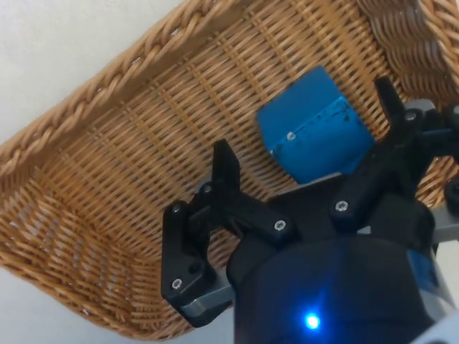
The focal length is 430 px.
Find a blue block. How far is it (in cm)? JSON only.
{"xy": [313, 132], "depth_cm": 23.6}
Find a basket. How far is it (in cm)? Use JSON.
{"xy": [91, 175], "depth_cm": 30.2}
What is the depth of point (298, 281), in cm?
11.6
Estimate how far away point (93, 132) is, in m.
0.286
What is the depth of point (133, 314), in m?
0.335
